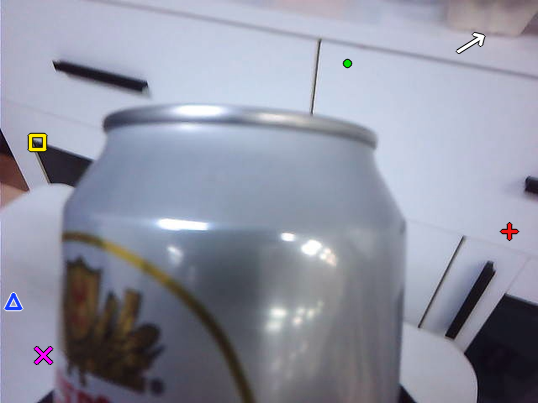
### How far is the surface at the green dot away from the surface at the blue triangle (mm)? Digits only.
503

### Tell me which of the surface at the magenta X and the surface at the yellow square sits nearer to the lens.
surface at the magenta X

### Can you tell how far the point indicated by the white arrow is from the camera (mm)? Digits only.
343

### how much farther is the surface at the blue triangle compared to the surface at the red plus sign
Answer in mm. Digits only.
76

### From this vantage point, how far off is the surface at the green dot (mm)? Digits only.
384

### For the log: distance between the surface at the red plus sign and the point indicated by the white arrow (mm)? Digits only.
210

